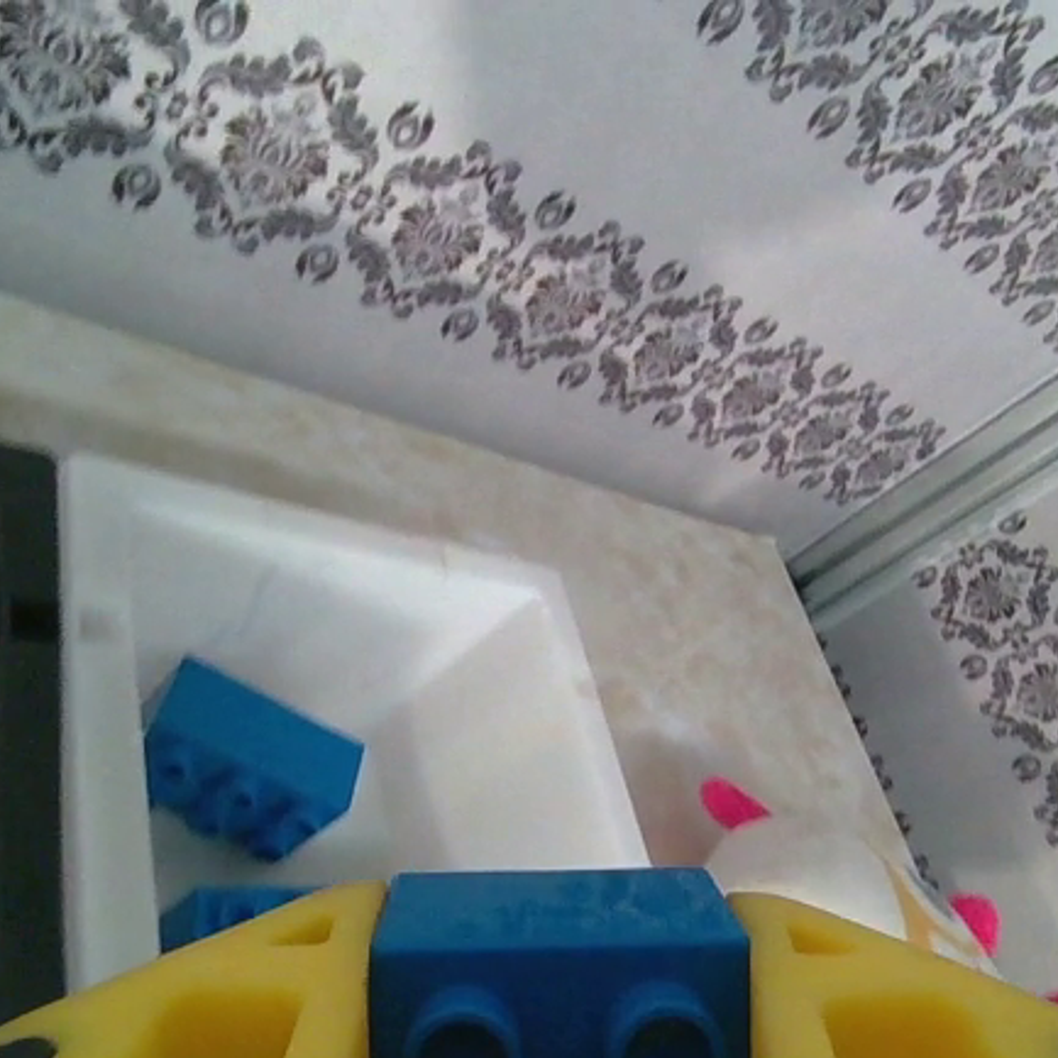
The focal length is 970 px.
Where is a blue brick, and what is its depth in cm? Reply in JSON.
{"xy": [255, 775], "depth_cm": 21.1}
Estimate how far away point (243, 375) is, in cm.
32.8
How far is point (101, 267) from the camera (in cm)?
29.4
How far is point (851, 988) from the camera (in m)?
0.072
